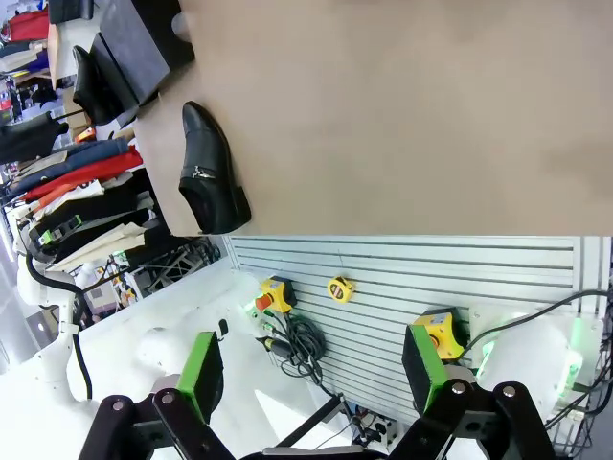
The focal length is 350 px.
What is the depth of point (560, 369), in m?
0.39
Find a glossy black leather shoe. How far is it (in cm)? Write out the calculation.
Pixel: (217, 203)
Opposite edges: (181, 176), (231, 159)
Size in pixels = √((231 - 181)² + (176 - 159)²) = 53 px
Real size ≈ 10.2 cm
Distance from the camera = focal length × real size / size in pixels = 350 × 10.2 / 53 = 67.4 cm
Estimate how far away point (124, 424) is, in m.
0.09
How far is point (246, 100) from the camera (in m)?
0.55
